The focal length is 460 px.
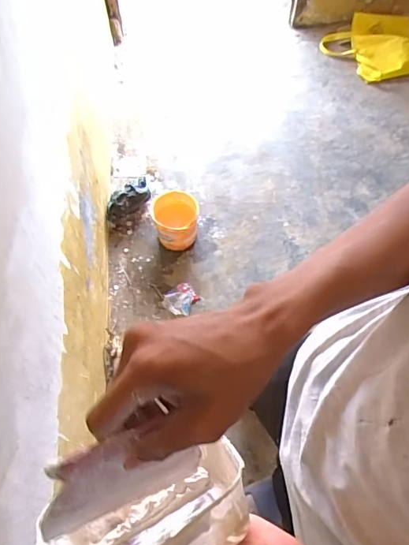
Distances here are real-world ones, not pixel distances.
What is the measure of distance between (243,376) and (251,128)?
1.730 metres

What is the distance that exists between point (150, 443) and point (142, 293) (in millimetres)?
1276

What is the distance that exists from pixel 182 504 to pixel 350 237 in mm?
271

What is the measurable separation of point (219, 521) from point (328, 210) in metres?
1.515

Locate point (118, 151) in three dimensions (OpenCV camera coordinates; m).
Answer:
(-0.327, -0.454, 1.743)

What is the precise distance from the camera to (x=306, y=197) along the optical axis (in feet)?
5.649

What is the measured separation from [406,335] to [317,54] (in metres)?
1.974

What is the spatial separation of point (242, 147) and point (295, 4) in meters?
0.728

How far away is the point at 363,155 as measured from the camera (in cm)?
182.5

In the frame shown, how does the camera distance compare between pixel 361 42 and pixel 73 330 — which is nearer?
pixel 73 330

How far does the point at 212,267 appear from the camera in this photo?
160.8cm

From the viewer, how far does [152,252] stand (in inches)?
63.62

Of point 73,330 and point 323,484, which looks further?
point 73,330

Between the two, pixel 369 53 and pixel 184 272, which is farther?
pixel 369 53

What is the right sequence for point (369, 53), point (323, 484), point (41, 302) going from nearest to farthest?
1. point (323, 484)
2. point (41, 302)
3. point (369, 53)

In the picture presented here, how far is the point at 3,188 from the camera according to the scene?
0.731 meters

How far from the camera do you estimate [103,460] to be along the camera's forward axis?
0.277 meters

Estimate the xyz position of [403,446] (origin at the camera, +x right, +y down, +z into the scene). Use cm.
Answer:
(14.1, 12.3, 32.6)

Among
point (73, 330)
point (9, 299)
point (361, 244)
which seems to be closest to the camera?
point (361, 244)

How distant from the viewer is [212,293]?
1.566m

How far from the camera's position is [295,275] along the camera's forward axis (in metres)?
0.319

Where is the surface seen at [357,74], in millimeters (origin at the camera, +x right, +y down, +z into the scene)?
(638, -826, 2008)

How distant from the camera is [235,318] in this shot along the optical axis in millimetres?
292
